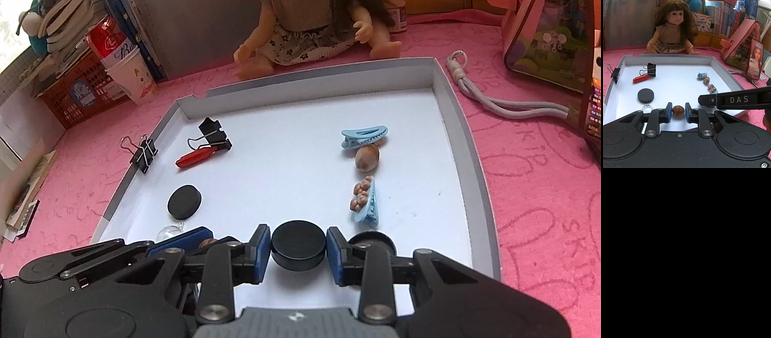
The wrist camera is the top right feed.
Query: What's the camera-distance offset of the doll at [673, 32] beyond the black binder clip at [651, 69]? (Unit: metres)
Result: The doll at [673, 32] sits 0.118 meters further back.
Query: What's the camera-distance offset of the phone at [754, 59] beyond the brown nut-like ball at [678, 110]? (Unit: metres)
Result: The phone at [754, 59] sits 0.167 meters further back.
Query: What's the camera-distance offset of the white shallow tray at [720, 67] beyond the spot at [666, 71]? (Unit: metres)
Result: The white shallow tray at [720, 67] sits 0.042 meters further back.
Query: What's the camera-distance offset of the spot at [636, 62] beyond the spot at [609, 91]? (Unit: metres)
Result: The spot at [636, 62] sits 0.120 meters further back.
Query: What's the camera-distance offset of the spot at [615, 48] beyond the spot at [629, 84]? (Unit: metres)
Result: The spot at [615, 48] sits 0.126 meters further back.
